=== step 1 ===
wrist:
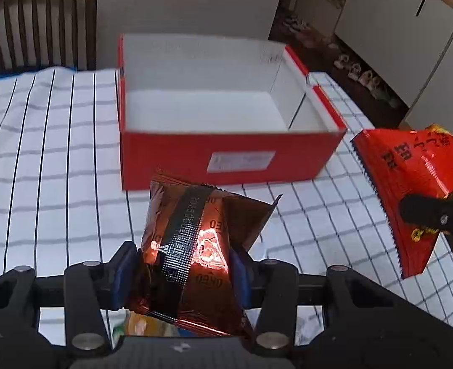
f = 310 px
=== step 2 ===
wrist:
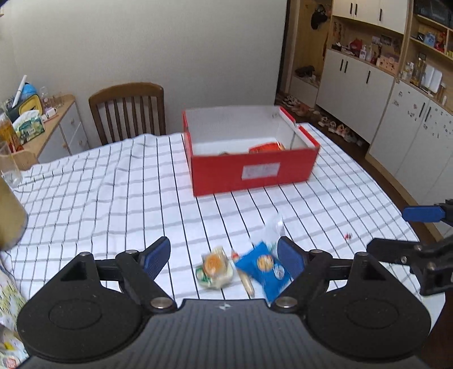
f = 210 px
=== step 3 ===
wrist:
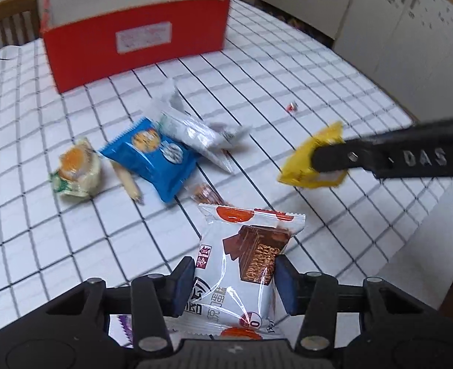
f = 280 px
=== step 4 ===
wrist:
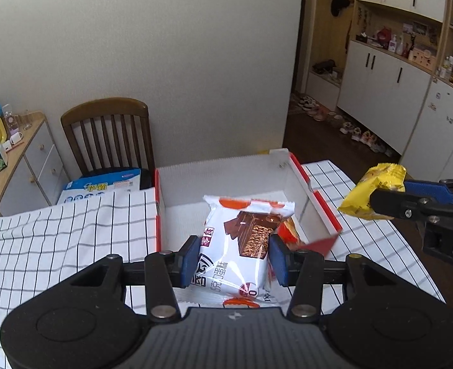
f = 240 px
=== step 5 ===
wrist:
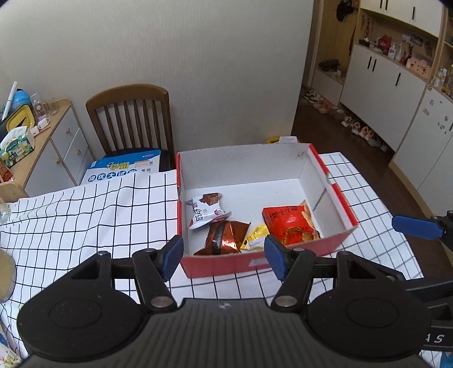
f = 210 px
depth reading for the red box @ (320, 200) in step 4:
39.1 cm
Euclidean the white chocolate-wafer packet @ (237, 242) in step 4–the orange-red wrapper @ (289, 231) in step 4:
27.3 cm
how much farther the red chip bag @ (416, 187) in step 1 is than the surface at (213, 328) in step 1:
5.1 cm
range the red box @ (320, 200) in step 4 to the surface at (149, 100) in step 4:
92.4 cm
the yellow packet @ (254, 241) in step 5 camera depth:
35.7 cm
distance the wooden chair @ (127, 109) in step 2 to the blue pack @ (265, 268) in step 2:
114.8 cm
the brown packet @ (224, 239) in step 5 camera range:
33.6 cm
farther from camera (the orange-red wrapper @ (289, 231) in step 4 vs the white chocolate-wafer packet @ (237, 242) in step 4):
the orange-red wrapper
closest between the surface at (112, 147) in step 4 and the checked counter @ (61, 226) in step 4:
the checked counter @ (61, 226) in step 4
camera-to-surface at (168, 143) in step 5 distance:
104.0 cm
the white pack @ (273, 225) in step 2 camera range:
36.0 cm
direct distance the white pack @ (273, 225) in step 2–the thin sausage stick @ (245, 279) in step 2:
10.6 cm
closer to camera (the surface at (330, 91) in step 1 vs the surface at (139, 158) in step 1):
the surface at (139, 158) in step 1
